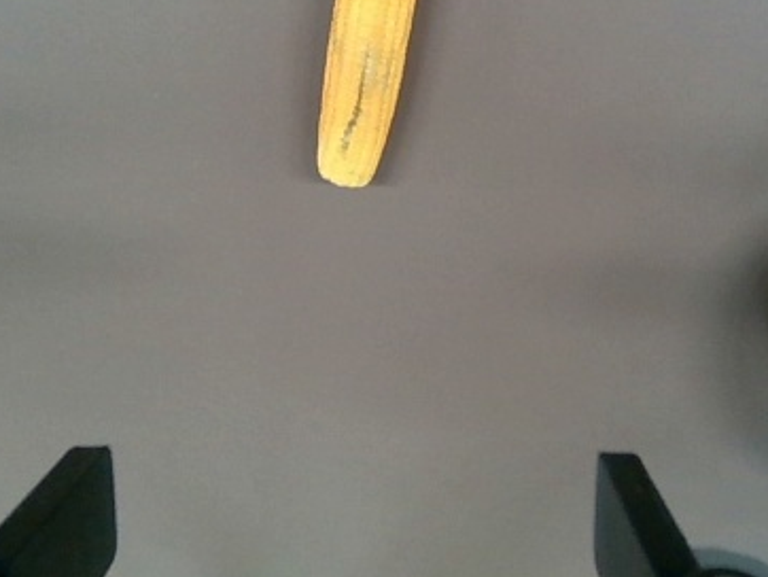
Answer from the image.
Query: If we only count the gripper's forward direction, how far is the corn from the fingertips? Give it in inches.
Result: 13.4 in.
